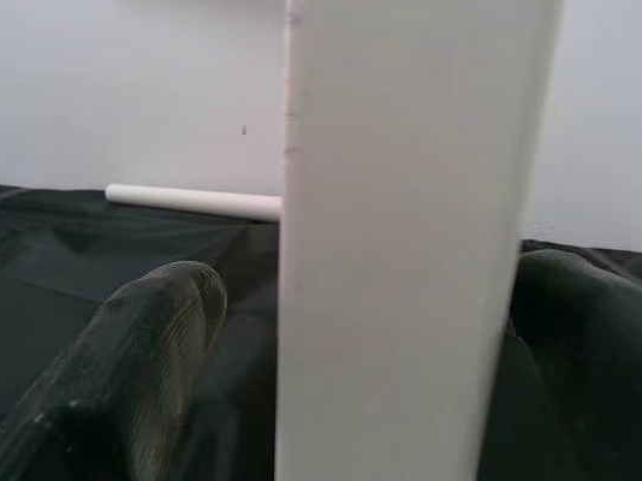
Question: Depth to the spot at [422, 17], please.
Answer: around 2.5 in

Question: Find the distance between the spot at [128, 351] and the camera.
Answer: around 2.5 in

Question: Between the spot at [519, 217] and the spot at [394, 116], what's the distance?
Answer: around 0.9 in

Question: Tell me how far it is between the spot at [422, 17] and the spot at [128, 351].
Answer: around 2.3 in

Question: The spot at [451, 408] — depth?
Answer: around 3.1 in

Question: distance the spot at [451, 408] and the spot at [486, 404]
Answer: around 0.3 in

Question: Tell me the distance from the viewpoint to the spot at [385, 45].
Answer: around 2.6 in

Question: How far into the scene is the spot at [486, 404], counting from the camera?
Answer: around 3.2 in

